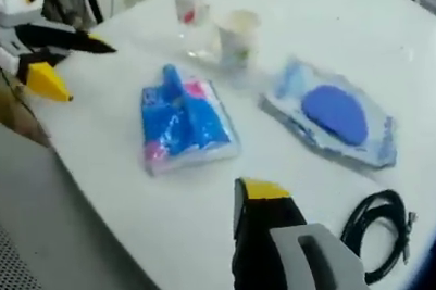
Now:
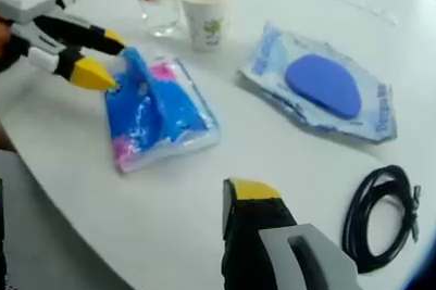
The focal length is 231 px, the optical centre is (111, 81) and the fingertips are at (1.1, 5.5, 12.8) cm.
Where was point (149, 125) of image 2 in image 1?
[180, 134]
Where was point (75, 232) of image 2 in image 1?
[103, 223]
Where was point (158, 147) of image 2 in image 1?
[185, 154]
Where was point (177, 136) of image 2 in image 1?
[203, 146]
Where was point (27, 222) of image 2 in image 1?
[57, 210]
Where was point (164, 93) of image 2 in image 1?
[196, 108]
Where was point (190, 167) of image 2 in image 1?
[213, 174]
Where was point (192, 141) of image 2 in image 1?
[215, 151]
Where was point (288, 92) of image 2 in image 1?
[303, 117]
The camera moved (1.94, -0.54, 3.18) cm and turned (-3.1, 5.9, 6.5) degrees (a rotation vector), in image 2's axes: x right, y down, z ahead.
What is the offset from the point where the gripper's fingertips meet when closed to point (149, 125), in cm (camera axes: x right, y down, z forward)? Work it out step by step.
In image 1: (180, 134)
Lens distortion: too large to triangulate
Depth ≈ 21.6 cm
Right of the camera ≈ 3.7 cm
Down from the camera ≈ 4.2 cm
From the fingertips = (right, down, depth) - fingertips = (3.7, 4.2, 21.6) - (1.1, 5.5, 12.8) = (2.6, -1.3, 8.8) cm
Would the fingertips close on that exact spot? no
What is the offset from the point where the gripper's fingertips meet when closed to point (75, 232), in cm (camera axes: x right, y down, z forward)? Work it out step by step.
In image 1: (103, 223)
Lens distortion: too large to triangulate
Depth ≈ 18.7 cm
Right of the camera ≈ -3.5 cm
Down from the camera ≈ 14.7 cm
From the fingertips = (right, down, depth) - fingertips = (-3.5, 14.7, 18.7) - (1.1, 5.5, 12.8) = (-4.6, 9.2, 5.9) cm
Would the fingertips close on that exact spot? no
